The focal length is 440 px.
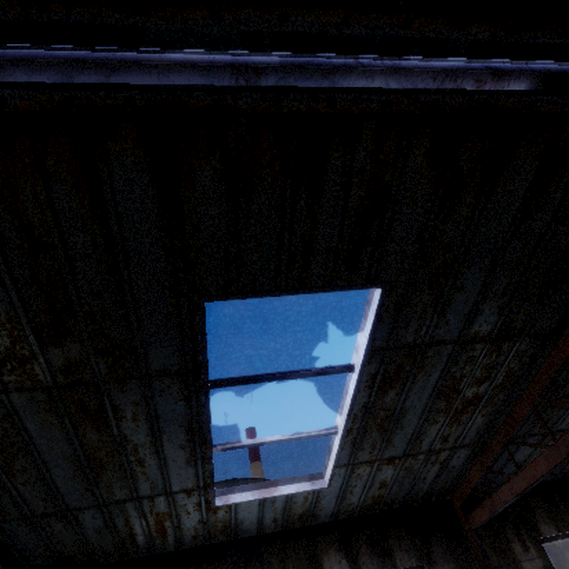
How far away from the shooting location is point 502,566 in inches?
322

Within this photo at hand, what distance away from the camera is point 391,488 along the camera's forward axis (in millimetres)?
8068

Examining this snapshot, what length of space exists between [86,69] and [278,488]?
6.67m

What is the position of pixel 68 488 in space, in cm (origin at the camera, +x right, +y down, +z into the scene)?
(-294, 277, 589)

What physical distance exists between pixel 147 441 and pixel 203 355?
5.69ft

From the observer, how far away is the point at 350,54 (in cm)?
318

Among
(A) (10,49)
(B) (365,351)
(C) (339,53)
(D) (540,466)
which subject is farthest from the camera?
(D) (540,466)

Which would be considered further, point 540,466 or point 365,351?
point 540,466

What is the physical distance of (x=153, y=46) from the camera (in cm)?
289

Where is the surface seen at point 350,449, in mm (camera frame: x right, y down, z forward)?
(1015, 2587, 6823)

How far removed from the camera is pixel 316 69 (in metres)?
2.96

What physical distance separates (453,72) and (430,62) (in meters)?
0.23

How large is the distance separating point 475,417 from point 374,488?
7.54ft

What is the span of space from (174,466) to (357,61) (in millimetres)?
5446

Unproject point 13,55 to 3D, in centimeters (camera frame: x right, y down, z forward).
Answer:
(-162, -136, 267)

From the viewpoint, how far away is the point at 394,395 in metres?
6.11

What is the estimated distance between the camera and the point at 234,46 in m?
2.99

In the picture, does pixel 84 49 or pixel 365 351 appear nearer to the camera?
pixel 84 49

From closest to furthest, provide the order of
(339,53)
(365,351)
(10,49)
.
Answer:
(10,49)
(339,53)
(365,351)

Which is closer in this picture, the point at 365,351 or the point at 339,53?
the point at 339,53

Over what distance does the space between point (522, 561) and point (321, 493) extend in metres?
4.27

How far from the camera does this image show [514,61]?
3451 millimetres

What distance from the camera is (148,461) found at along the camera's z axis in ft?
19.3
